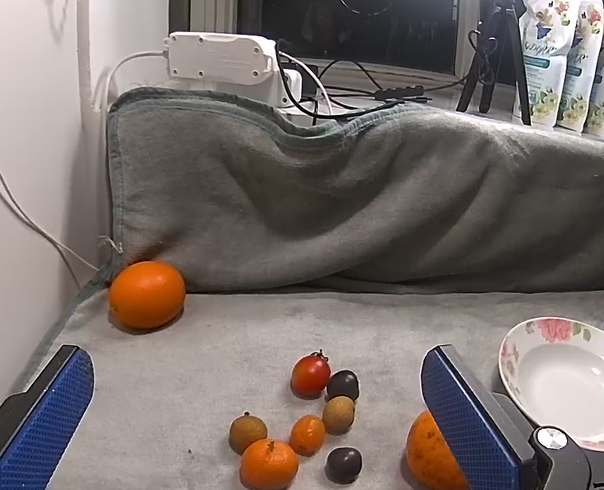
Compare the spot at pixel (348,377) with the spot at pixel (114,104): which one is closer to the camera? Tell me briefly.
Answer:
It looks like the spot at pixel (348,377) is nearer.
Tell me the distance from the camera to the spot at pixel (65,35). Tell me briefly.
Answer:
It's about 34.4 cm away.
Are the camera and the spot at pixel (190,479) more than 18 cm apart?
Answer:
Yes
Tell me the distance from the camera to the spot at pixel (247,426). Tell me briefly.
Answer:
27.8 cm from the camera.
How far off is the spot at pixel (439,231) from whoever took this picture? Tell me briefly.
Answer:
Roughly 45.3 cm from the viewpoint.
